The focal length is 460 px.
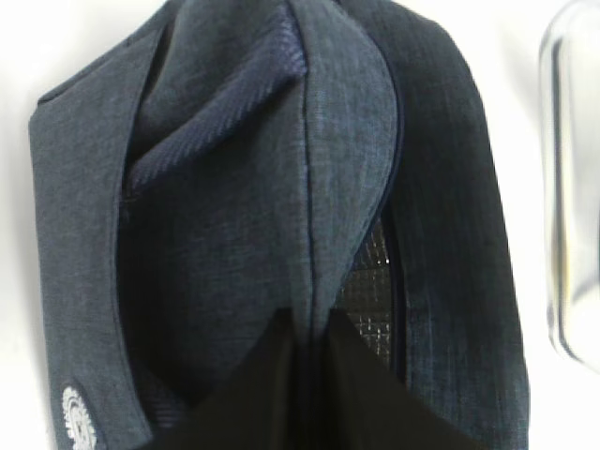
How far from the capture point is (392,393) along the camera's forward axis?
79 millimetres

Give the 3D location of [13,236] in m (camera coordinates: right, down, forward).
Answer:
(-0.169, 0.016, 0.275)

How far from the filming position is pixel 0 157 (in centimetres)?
28.1

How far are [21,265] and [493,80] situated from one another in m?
0.428

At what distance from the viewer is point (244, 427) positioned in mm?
66

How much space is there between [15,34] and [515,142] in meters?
0.416

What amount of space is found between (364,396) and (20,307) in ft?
0.852

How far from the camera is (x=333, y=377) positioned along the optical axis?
84 millimetres

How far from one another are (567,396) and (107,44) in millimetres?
469

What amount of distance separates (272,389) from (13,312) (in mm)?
250

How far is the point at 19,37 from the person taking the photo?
11.79 inches

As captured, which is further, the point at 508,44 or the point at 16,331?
the point at 508,44

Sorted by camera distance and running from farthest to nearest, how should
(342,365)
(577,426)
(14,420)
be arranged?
1. (577,426)
2. (14,420)
3. (342,365)

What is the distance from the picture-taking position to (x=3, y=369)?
0.260m

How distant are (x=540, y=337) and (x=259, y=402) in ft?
1.341

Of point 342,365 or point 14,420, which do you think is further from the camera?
point 14,420

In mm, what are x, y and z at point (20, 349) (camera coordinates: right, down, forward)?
(-159, 80, 265)

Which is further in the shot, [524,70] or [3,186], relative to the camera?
[524,70]

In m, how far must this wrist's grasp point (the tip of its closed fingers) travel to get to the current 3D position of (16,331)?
0.223

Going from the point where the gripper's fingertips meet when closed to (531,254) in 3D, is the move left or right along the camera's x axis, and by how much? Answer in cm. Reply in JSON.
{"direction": "right", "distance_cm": 20.6}

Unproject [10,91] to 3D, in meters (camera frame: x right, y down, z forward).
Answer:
(-0.181, -0.074, 0.291)

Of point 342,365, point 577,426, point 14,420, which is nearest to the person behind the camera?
point 342,365

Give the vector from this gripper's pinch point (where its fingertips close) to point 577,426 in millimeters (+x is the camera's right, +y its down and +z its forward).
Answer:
(241, 155, 288)

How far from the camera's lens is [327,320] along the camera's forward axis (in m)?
0.105

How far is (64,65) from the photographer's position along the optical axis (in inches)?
12.05

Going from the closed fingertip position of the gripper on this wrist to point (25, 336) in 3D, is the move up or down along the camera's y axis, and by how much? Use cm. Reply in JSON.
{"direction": "down", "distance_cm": 3.7}

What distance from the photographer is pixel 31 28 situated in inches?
11.95
